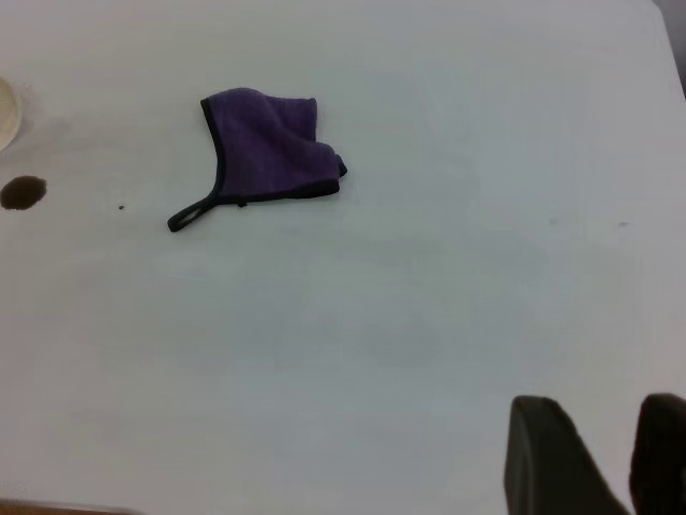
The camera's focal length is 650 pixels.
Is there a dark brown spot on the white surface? Yes, near the left edge.
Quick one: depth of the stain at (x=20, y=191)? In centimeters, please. 56.8
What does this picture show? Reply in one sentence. A purple cloth with black edging and a loop lies on a pale tabletop, with a dark brown spot to its left and dark gripper fingers at the bottom right.
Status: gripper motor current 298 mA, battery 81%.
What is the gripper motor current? The gripper motor current is 298 mA.
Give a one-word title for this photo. Cloth
